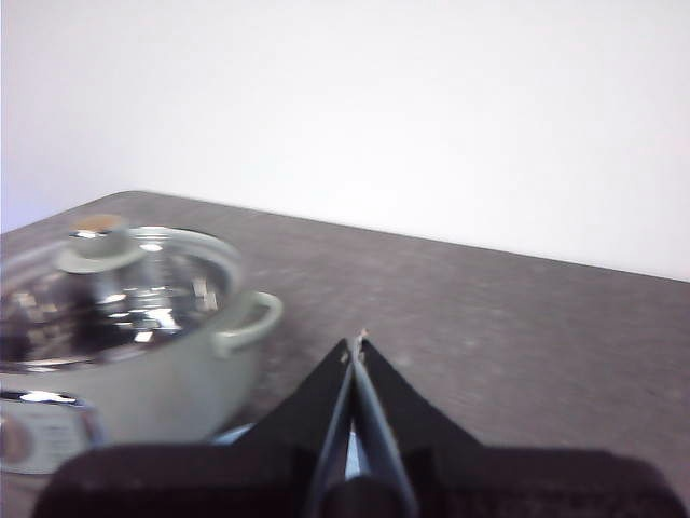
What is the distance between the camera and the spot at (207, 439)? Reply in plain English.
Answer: The spot at (207, 439) has a depth from the camera of 40.5 cm.
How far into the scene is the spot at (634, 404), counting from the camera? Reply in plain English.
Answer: Relative to the camera, the spot at (634, 404) sits at a depth of 47.5 cm.
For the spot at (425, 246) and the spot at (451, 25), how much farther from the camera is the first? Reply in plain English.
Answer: The range offset of the spot at (425, 246) beyond the spot at (451, 25) is 12.5 cm.
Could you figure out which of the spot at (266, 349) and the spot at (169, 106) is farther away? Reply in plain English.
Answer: Of the spot at (266, 349) and the spot at (169, 106), the camera is farther from the spot at (169, 106).
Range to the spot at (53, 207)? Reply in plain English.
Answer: The camera sees the spot at (53, 207) at a depth of 118.7 cm.
